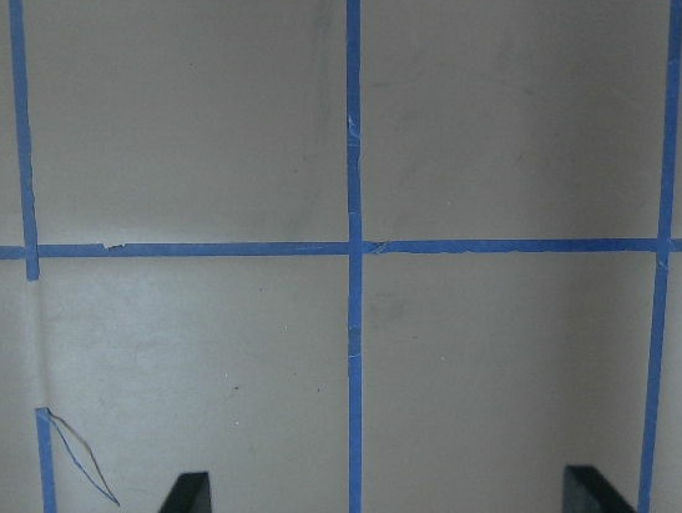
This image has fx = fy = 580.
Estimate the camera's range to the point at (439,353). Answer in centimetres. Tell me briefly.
Along the camera's viewing axis, the point at (439,353) is 45.3 cm out.
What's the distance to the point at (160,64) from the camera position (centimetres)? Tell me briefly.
Measured from the camera, the point at (160,64) is 42.6 cm away.
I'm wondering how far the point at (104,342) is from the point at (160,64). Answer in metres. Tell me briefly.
As the crow flies, the point at (160,64) to the point at (104,342) is 0.214 m.
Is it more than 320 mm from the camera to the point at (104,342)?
Yes
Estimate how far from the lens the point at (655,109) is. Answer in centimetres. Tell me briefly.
The point at (655,109) sits 43.6 cm from the camera.
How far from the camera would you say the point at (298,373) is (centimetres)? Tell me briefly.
Measured from the camera, the point at (298,373) is 45.3 cm away.
